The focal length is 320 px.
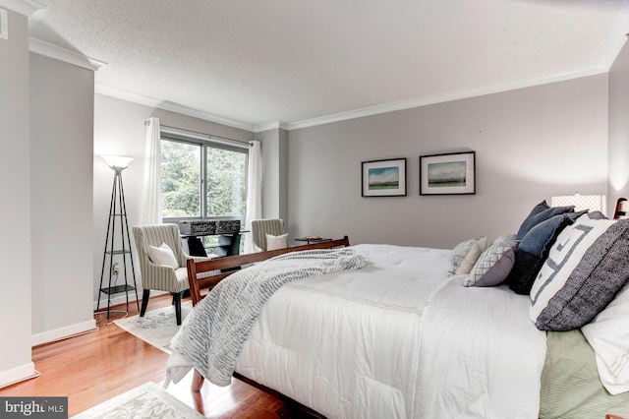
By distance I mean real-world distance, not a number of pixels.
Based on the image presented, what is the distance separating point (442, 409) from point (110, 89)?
434 centimetres

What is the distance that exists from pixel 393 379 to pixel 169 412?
1.34 m

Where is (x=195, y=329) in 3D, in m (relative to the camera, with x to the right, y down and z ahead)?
(-0.69, 0.69, 1.82)

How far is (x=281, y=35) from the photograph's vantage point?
8.34ft

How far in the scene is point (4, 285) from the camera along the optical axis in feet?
7.04

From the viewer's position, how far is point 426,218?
13.3 ft

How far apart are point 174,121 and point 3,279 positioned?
110 inches

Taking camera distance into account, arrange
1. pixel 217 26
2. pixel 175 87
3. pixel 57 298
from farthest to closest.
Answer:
pixel 175 87 > pixel 57 298 > pixel 217 26

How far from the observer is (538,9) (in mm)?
2174

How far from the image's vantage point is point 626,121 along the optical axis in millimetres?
2529

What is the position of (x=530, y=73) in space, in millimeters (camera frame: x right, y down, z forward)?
(2209, -1394, 3230)

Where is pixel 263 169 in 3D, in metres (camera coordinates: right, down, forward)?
(-0.87, -0.69, 5.45)

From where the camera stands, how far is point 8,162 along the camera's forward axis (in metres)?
2.16

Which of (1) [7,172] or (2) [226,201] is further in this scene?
(2) [226,201]

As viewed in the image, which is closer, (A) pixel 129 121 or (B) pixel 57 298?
(B) pixel 57 298

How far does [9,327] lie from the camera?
2.16 meters

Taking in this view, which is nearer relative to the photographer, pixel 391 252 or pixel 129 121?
pixel 391 252

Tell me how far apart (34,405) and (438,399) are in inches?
90.1

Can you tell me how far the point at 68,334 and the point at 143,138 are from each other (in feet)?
7.72

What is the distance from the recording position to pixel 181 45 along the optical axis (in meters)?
2.70

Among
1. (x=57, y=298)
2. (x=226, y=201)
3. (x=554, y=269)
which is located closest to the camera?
(x=554, y=269)

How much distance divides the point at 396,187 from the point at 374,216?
0.52m

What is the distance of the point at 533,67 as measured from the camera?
310 centimetres
